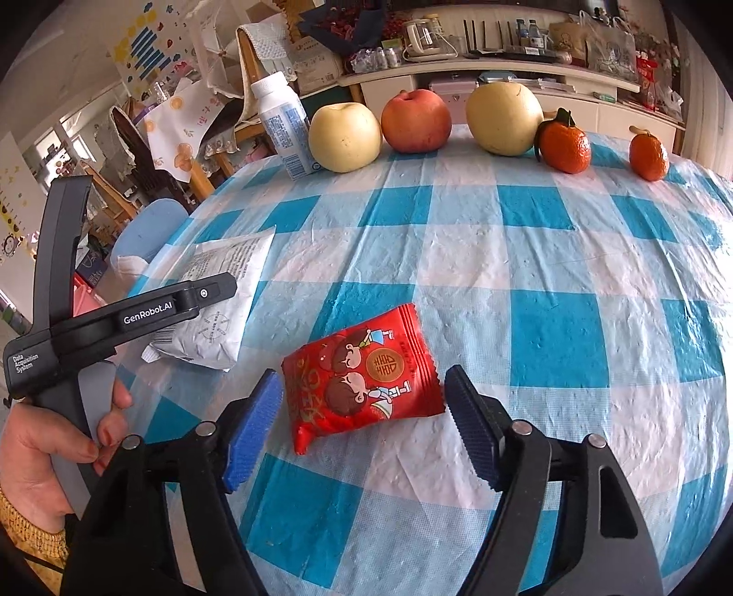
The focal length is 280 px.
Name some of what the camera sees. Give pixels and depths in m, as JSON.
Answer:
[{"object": "red packet", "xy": [362, 370], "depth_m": 0.114}]

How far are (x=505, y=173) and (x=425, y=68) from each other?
1.09 m

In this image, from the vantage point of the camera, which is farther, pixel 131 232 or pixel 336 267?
pixel 131 232

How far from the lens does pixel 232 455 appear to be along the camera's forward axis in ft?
0.21

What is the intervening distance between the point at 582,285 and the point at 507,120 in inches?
6.47

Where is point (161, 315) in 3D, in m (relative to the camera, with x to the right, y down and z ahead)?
(-0.102, 0.008, 0.116)

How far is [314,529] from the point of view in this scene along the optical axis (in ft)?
0.31

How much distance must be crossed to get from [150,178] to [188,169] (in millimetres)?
333

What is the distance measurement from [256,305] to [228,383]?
0.199ft

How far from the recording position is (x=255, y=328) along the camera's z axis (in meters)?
0.18

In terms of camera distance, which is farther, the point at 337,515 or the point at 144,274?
the point at 144,274

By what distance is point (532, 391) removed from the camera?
106 mm

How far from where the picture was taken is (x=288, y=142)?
0.901 feet

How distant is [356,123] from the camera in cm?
23.4

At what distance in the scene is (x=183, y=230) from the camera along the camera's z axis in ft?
1.10

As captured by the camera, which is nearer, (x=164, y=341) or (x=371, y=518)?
(x=371, y=518)

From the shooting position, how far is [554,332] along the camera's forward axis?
11.8 cm

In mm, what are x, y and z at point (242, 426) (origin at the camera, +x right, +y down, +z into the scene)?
(-37, 39, 75)
